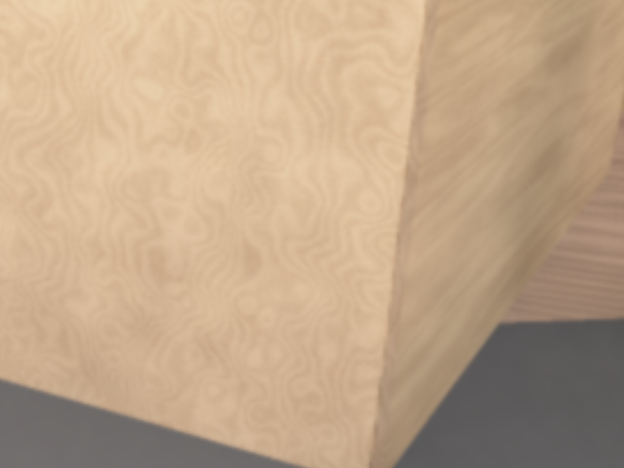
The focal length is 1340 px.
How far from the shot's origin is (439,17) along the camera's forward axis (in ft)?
1.278

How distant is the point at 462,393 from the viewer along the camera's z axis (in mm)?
510

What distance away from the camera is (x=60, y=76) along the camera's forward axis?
0.438 metres

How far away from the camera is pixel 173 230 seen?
17.30 inches
